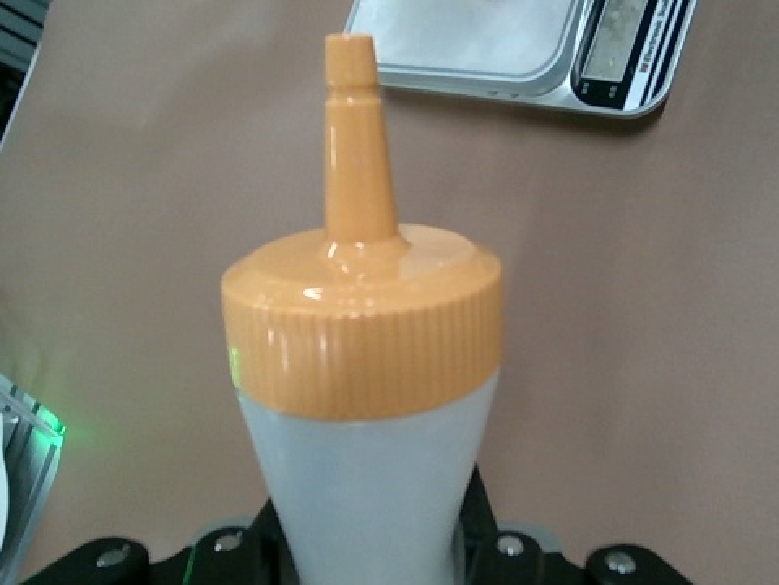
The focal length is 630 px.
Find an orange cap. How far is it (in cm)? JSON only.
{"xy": [364, 319], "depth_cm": 9.2}
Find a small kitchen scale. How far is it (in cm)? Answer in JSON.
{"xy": [580, 31], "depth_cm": 32.9}
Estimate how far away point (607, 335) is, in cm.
31.1
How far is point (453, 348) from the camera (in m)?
0.10
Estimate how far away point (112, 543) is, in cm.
11.4
